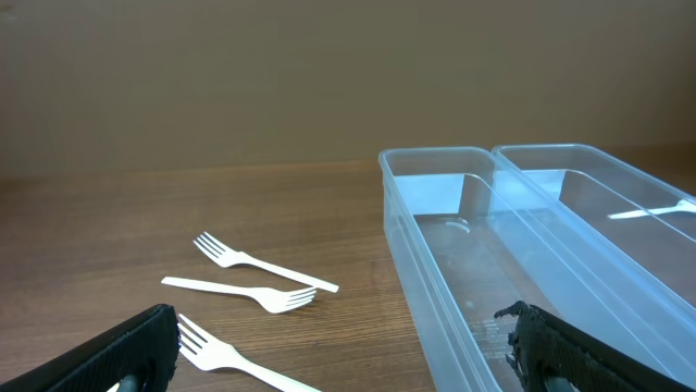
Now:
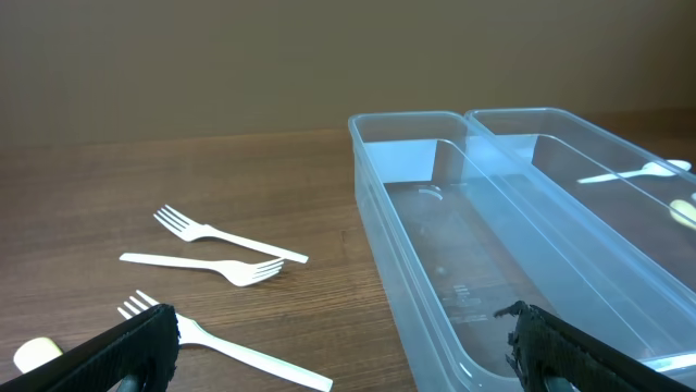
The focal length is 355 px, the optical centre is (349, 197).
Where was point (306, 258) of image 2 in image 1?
[336, 288]
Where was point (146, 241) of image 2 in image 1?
[185, 266]
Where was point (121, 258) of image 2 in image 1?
[163, 282]
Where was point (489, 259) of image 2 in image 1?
[518, 294]
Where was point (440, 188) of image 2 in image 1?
[468, 221]
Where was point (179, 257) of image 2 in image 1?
[216, 282]
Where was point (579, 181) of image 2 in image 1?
[609, 216]
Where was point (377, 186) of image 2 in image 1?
[407, 218]
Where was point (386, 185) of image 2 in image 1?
[416, 217]
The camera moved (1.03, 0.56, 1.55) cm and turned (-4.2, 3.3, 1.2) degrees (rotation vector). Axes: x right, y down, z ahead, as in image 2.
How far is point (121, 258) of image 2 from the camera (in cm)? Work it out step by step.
Match in image 1: (163, 282)
Lens distortion: small
Without the rotation = (163, 282) rotated by (4.2, -3.3, -1.2) degrees = (141, 261)
Shift in x = 141 - 121 = 20 px
Pixels from centre = 141 - 349 = -208 px
Depth = (focal length · move right - pixels from centre · move ahead) / shift = (355 · 1.03 - (-208) · 1.55) / 20 = (365.65 - (-322.4)) / 20 = 688.05 / 20 = 34.4 cm
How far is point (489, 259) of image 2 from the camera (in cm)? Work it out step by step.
Match in image 1: (518, 294)
Lens distortion: small
Without the rotation = (518, 294) rotated by (4.2, -3.3, -1.2) degrees = (493, 261)
Shift in x = 493 - 489 = 4 px, too small to triangulate
Estimated depth ≈ 34.5 cm
